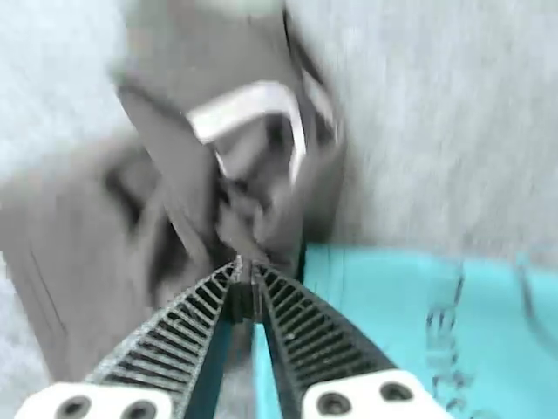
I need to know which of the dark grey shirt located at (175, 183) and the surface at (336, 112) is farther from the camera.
the surface at (336, 112)
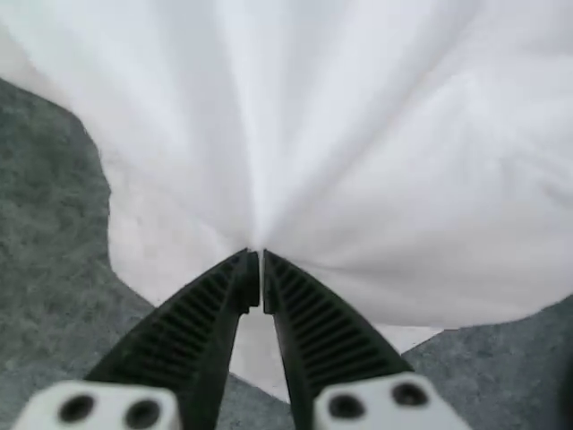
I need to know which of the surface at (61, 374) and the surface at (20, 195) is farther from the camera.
the surface at (61, 374)
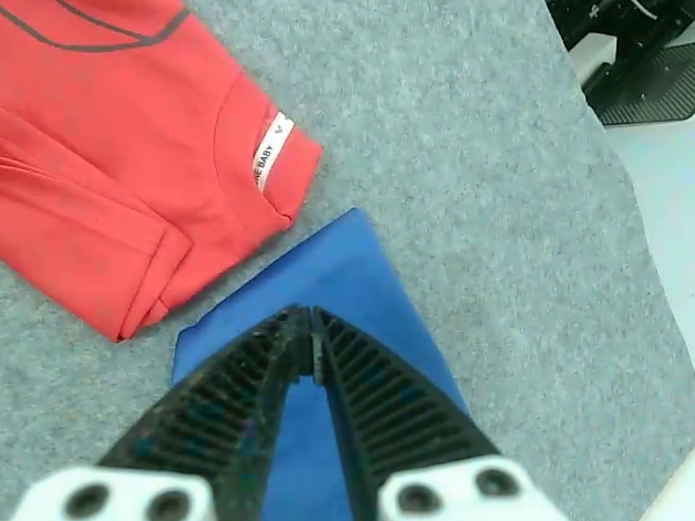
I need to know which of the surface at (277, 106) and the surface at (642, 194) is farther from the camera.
the surface at (642, 194)
